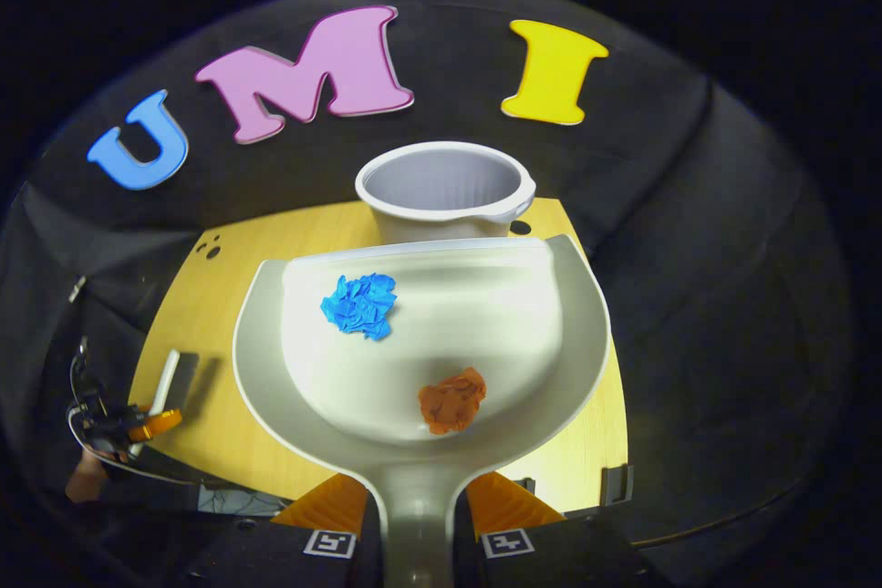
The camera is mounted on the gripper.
Would a 25 mm slot accommodate the orange paper scrap at pixel (x=449, y=401) widthwise? Return a boolean. false
Report the depth value at the orange paper scrap at pixel (x=449, y=401). 145 mm
Tell me the distance between the camera and the pale grey plastic dustpan at pixel (x=498, y=310). 166 mm
